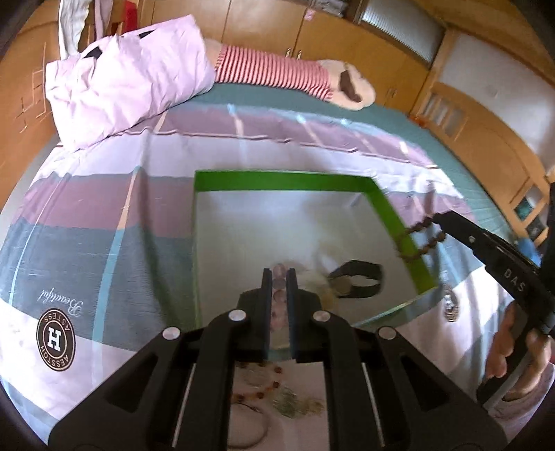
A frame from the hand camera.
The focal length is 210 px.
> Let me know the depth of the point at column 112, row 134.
35.7 centimetres or so.
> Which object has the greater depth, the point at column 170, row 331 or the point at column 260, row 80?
The point at column 260, row 80 is further away.
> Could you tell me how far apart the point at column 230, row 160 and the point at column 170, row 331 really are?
Somewhere around 36.2 centimetres.
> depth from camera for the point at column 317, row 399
Its depth is about 16.6 centimetres.
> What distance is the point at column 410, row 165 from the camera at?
Looks like 59.9 centimetres.
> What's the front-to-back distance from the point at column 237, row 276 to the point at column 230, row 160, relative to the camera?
14.4 centimetres more distance.
